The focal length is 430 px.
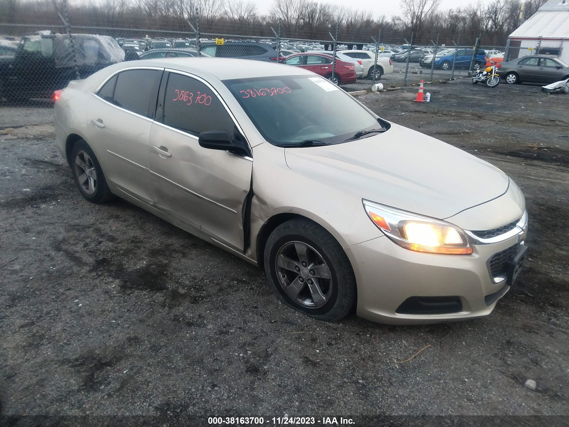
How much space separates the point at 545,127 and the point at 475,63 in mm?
22358

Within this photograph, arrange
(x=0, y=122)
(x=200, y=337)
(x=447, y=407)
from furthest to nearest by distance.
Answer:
(x=0, y=122) > (x=200, y=337) > (x=447, y=407)

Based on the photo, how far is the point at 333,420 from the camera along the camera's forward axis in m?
2.22

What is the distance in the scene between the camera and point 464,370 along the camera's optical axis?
258cm

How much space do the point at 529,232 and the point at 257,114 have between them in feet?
10.4

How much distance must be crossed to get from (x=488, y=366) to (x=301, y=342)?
116 cm

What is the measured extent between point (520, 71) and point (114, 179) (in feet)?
76.1

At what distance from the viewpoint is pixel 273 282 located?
10.3ft

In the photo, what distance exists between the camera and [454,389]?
7.98ft

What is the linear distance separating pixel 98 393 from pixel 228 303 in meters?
1.09

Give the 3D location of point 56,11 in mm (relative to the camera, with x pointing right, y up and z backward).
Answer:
(-5609, 4971, -10508)

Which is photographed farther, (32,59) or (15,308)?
(32,59)

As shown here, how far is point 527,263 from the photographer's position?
12.7ft

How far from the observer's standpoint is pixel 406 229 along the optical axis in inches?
99.7

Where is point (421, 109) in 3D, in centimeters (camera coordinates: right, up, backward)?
(420, 320, -1310)

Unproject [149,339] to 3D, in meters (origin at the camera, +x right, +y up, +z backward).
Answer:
(-0.87, -0.81, -2.76)

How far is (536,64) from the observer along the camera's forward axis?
21203 millimetres

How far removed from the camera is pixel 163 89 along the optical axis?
382 cm

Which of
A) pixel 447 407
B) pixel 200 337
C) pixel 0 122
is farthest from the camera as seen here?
pixel 0 122

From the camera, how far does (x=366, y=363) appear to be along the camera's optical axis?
2621 mm

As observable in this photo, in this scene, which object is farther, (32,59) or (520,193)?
(32,59)

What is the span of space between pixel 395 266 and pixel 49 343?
2196 mm

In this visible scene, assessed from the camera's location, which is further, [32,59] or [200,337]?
[32,59]
